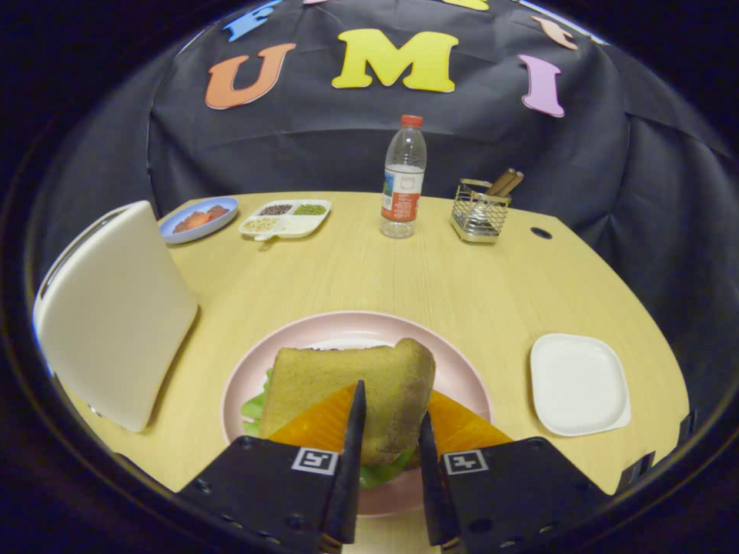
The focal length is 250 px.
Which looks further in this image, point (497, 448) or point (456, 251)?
point (456, 251)

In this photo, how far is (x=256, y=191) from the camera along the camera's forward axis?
27.96 inches

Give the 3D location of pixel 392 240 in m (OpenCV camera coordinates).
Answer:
(0.040, -0.072, 0.422)

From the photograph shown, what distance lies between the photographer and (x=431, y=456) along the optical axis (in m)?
0.06

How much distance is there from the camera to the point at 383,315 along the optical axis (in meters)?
0.23

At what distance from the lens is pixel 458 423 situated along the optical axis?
0.09 meters

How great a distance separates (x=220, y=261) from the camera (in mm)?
362

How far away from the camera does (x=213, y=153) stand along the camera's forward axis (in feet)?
1.98

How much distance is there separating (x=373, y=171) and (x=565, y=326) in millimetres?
666

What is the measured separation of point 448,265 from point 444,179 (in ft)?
1.55

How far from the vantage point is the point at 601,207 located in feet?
1.91

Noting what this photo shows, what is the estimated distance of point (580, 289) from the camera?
317 mm

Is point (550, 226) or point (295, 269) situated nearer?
point (295, 269)

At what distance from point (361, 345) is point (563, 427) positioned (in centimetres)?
22.1

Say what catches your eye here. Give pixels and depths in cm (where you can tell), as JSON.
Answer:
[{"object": "white square tray", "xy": [579, 382], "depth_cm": 16.8}, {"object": "water bottle", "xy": [403, 178]}, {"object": "pink plate", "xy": [330, 323], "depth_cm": 23.1}, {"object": "white toaster", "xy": [115, 315]}]

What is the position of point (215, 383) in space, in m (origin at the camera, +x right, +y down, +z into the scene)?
(-0.157, 0.117, 0.187)

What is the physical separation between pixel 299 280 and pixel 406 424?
267 mm

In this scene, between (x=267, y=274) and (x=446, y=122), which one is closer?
(x=267, y=274)
